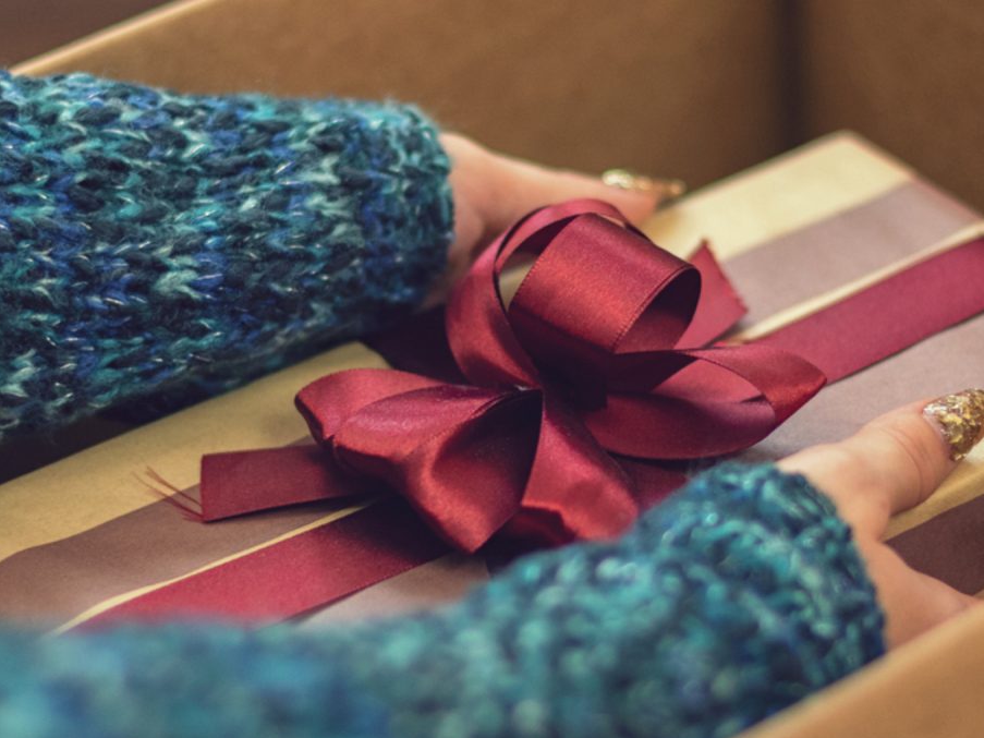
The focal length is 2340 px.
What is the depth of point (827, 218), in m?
1.133
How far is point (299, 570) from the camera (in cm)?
92.5
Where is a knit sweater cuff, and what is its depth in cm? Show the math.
Location: (786, 563)
Edge pixels: (702, 473), (872, 661)
Apparent size = sqrt((872 - 702)^2 + (661 - 473)^2) = 253 px
Real size: about 8.5 cm
Distance = focal length * real size / apparent size = 2340 * 8.5 / 253 = 78.6 cm
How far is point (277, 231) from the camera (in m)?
0.959
